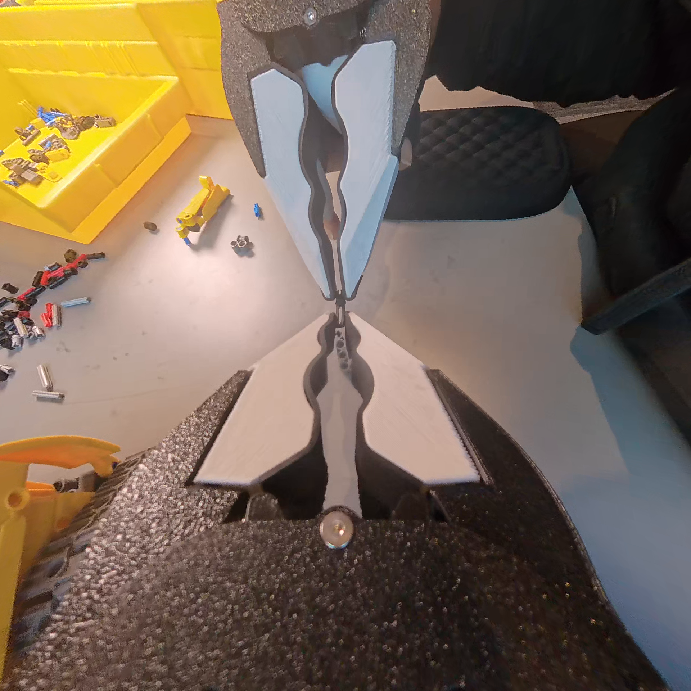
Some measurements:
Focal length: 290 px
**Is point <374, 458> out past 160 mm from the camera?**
No

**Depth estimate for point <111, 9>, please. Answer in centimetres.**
Looks like 27.0 cm.

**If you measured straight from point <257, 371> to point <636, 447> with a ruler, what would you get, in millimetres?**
Around 199 mm, point to point.

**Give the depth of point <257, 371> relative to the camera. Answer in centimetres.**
Looks like 9.5 cm.

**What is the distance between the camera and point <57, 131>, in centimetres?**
Estimated at 39.1 cm.

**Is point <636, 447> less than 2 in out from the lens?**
No

